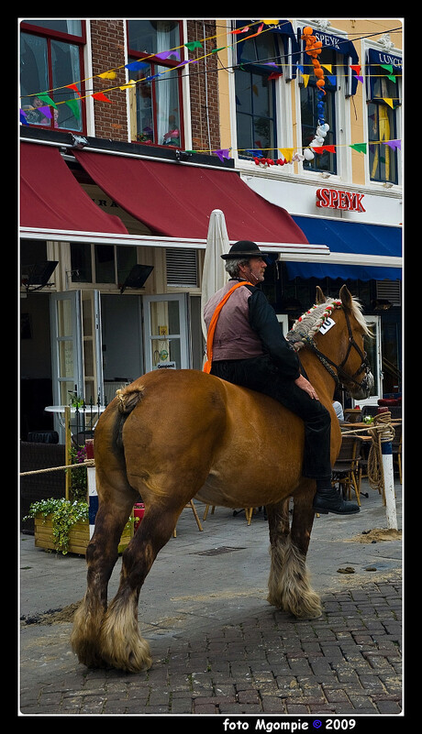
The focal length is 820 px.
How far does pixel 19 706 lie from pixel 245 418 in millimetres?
2176

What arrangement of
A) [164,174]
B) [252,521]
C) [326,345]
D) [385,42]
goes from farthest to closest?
[385,42] > [164,174] > [252,521] > [326,345]

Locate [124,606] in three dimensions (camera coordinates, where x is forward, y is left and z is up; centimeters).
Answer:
(488, 52, -143)

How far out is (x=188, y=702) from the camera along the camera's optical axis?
4477 mm

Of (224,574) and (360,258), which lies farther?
(360,258)

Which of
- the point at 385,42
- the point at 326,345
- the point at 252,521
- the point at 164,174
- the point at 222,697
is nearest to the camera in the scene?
the point at 222,697

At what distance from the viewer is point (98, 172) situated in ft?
39.2

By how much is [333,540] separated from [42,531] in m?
3.08

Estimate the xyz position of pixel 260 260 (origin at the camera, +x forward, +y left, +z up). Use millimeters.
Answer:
(5965, -365, 778)

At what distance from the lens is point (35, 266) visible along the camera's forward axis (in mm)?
12008

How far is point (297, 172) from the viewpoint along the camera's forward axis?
15844 mm

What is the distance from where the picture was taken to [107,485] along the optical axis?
5230 mm

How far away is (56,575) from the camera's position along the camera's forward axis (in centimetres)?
753

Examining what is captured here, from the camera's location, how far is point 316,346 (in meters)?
6.47

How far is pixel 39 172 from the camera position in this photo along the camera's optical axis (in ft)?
36.4

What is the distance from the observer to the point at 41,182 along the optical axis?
429 inches

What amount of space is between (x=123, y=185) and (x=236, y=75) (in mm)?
4216

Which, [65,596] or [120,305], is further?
[120,305]

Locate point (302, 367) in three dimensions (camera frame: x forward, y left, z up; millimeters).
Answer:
(6148, -688, -7)

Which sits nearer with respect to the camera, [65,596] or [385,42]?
[65,596]

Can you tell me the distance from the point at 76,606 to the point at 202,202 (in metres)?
7.96

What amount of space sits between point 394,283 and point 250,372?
1357 centimetres

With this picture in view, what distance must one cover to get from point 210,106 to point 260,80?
71.0 inches
